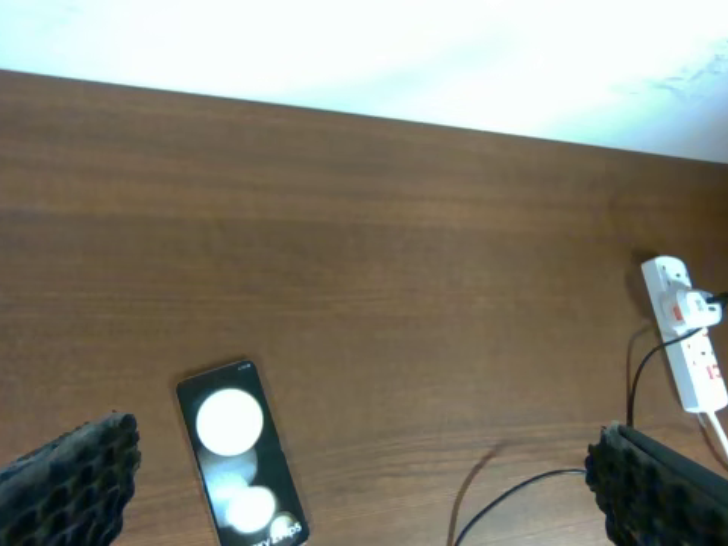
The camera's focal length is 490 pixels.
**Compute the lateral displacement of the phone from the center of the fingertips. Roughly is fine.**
left: 12 centimetres

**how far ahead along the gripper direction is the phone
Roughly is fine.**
25 centimetres

